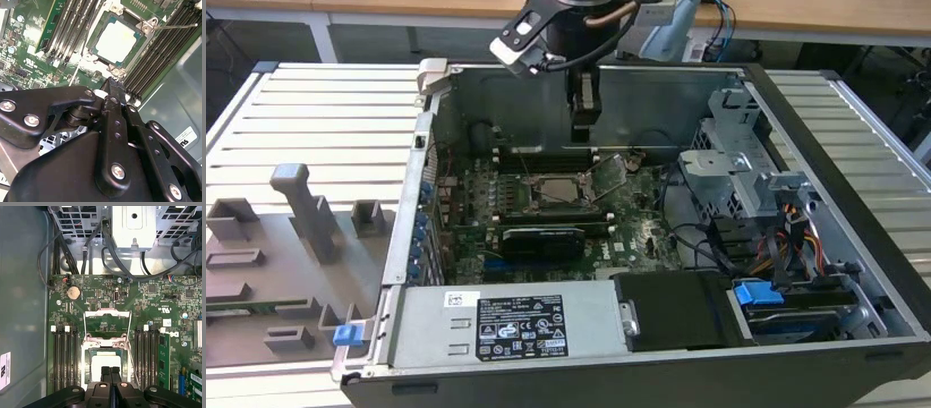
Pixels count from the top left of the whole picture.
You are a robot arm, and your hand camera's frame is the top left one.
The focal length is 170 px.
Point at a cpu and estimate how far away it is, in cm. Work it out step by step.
Location: (116, 39)
Opposite edges: (105, 58), (126, 26)
Size in the image = sqrt((126 - 105)^2 + (58 - 26)^2) = 38 px
Actual size ≈ 4.8 cm
Depth = focal length * actual size / size in the image = 170 * 4.8 / 38 = 21.5 cm
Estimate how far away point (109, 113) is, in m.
0.099
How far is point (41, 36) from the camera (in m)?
0.194
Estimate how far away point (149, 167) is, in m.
0.076
